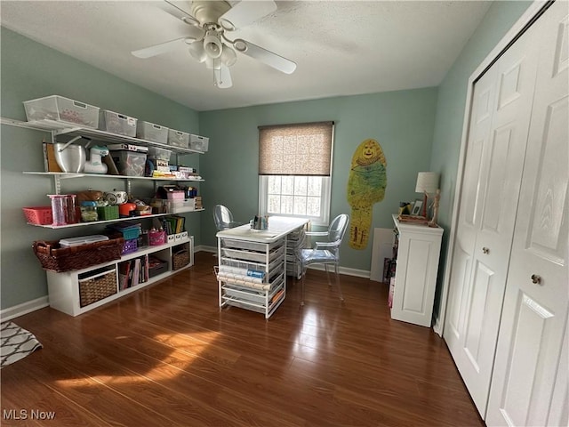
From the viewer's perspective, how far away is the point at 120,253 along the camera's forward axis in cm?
239

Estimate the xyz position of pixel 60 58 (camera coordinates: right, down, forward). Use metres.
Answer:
(-2.20, -1.52, 2.18)

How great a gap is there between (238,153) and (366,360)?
10.7ft

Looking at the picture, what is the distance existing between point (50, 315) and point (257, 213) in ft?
8.51

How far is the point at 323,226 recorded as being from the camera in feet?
11.1

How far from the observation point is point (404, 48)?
1.98m

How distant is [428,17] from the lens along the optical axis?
1603 mm

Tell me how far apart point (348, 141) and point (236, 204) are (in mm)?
2081

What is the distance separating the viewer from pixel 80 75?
2.34 metres

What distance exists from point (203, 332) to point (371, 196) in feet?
8.49

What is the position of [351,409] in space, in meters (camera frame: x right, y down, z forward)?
(0.39, 1.14, 1.29)

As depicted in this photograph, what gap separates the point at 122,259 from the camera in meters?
2.44

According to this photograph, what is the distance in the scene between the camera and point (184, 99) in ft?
11.0

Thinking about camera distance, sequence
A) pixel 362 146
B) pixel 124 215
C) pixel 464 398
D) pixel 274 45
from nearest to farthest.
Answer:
1. pixel 464 398
2. pixel 274 45
3. pixel 124 215
4. pixel 362 146

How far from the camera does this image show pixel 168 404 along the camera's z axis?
1.30 m

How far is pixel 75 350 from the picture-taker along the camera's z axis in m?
1.68

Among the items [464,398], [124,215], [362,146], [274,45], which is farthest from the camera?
[362,146]

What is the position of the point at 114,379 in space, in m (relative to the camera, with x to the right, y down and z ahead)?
(-1.11, 1.08, 1.45)

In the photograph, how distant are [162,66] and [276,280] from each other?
2.58m

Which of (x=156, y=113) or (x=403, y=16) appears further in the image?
(x=156, y=113)

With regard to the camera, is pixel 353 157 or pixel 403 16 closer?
pixel 403 16

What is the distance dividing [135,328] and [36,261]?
1.26m

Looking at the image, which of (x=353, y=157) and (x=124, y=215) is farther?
(x=353, y=157)
